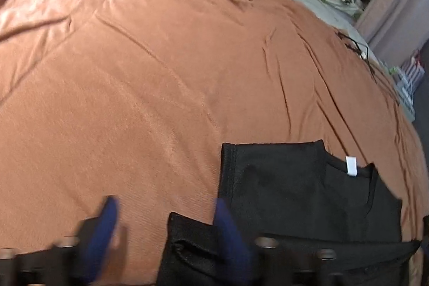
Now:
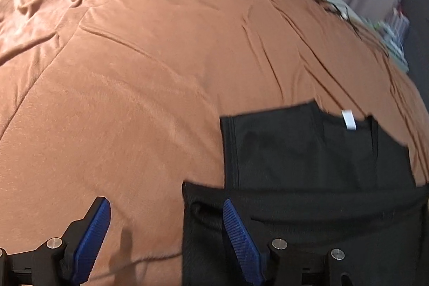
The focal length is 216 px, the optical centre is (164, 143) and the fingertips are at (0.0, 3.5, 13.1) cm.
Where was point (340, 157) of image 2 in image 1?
[335, 205]
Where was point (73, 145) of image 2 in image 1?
[61, 144]
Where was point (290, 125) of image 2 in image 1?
[293, 164]
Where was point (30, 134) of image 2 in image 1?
[18, 122]
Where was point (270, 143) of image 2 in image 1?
[269, 180]
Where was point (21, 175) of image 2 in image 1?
[1, 164]
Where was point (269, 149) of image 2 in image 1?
[267, 186]
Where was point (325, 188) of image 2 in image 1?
[314, 237]
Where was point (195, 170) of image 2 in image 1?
[185, 197]
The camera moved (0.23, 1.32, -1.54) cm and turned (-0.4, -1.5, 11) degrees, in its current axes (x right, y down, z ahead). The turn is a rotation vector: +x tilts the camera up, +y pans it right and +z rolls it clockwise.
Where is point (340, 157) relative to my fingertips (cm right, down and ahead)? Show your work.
Match in image 1: (335, 205)
Lens distortion: too large to triangulate
Estimated depth ≈ 18.8 cm
Right of the camera ≈ 20.2 cm
Down from the camera ≈ 1.6 cm
From the fingertips = (right, down, depth) − fingertips = (20.2, 1.6, 18.8) − (0.0, 3.5, 13.1) = (20.2, -1.9, 5.7) cm
If I closed now, would that point be between the fingertips? no
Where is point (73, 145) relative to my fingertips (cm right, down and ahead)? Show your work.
Match in image 1: (61, 144)
Lens distortion: too large to triangulate
Estimated depth ≈ 17.7 cm
Right of the camera ≈ -8.0 cm
Down from the camera ≈ 0.2 cm
From the fingertips = (right, down, depth) − fingertips = (-8.0, 0.2, 17.7) − (0.0, 3.5, 13.1) = (-8.0, -3.3, 4.6) cm
If I closed now, would that point be between the fingertips? no
